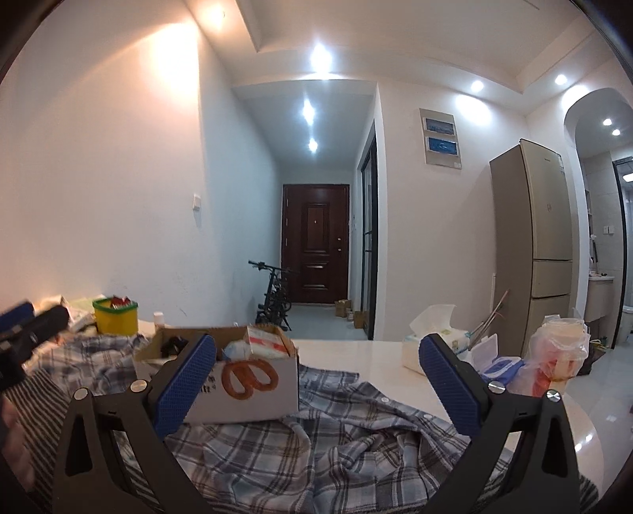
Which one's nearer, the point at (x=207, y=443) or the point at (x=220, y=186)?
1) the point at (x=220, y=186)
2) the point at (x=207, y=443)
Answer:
2) the point at (x=207, y=443)
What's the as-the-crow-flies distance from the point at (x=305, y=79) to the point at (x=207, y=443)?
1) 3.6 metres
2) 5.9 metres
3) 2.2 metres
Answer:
3) 2.2 metres
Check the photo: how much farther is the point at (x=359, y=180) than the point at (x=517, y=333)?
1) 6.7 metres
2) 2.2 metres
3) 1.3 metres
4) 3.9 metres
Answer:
2) 2.2 metres
